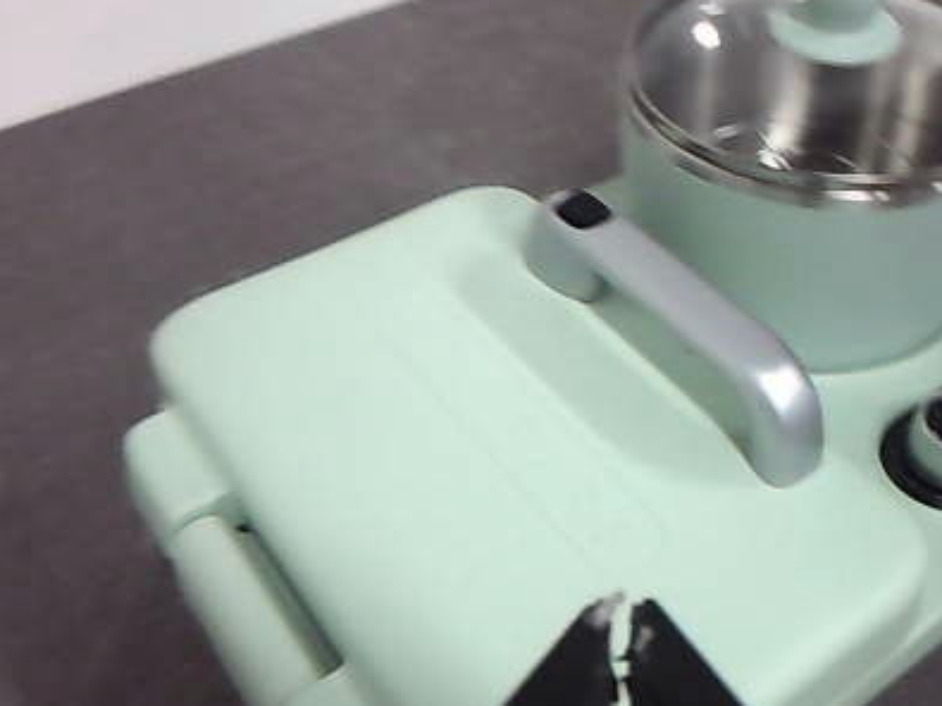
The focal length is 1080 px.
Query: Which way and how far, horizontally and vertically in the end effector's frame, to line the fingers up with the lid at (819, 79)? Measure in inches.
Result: 2.9 in right / 1.3 in up.
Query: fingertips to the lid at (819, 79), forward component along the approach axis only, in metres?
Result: 0.321 m.
